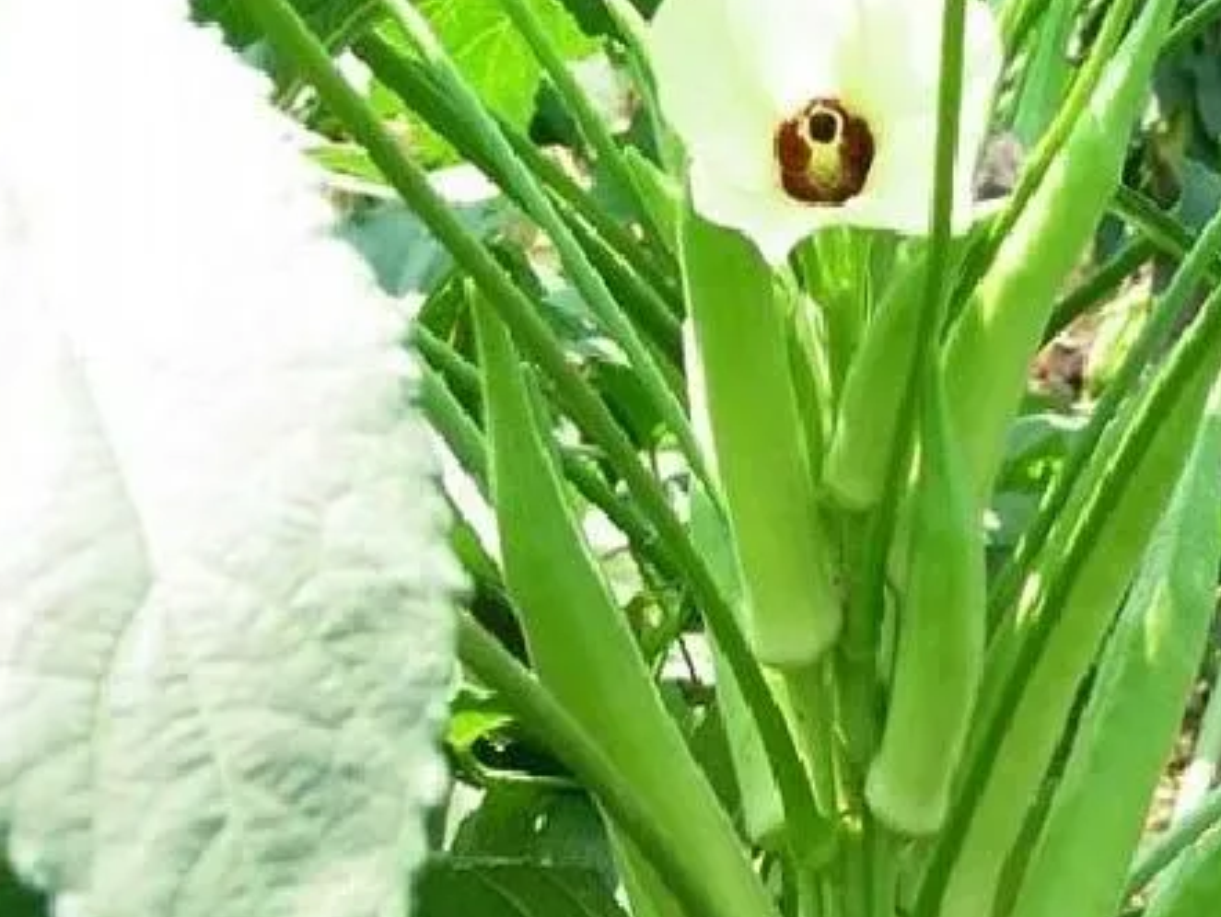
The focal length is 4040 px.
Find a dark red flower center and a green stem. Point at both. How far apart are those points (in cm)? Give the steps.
Dark red flower center: pixel (824, 153), depth ≈ 73.6 cm
Green stem: pixel (1169, 385), depth ≈ 72.5 cm
Offset across the image ≈ 7.5 cm
Depth offset = 73.6 - 72.5 = 1.1 cm
Total distance = sqrt(offset across the image^2 + depth offset^2) = sqrt(7.5^2 + 1.1^2) = 7.6 cm
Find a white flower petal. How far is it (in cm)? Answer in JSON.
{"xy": [912, 95], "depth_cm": 72.6}
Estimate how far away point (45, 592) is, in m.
0.50
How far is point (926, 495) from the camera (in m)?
0.76
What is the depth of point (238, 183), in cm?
52.2
